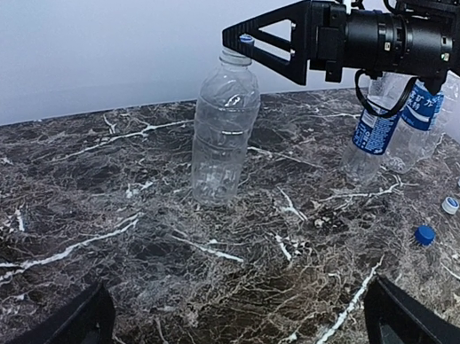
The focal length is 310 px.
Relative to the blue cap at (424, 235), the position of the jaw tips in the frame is lower.
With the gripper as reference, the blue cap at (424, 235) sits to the right.
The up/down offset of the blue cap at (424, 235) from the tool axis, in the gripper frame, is 18.5 cm down.
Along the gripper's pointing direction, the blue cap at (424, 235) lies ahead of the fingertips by 21.3 cm.
